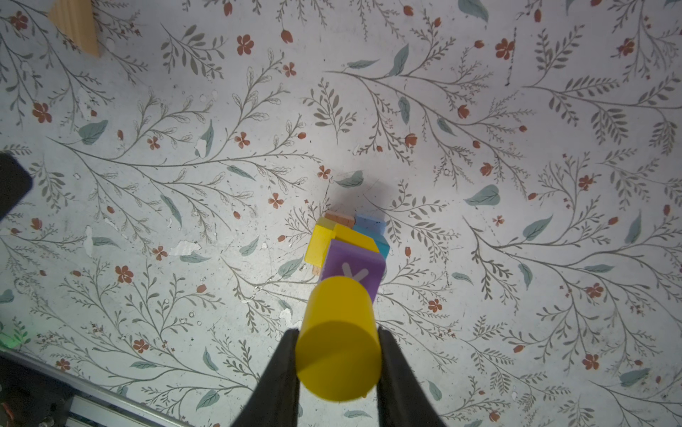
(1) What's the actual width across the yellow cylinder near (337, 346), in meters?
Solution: Approximately 0.026 m
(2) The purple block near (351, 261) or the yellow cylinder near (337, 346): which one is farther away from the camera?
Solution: The purple block
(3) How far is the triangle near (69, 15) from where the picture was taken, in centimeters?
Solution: Approximately 20.4 cm
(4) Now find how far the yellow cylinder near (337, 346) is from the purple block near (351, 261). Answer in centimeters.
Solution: Approximately 4.5 cm
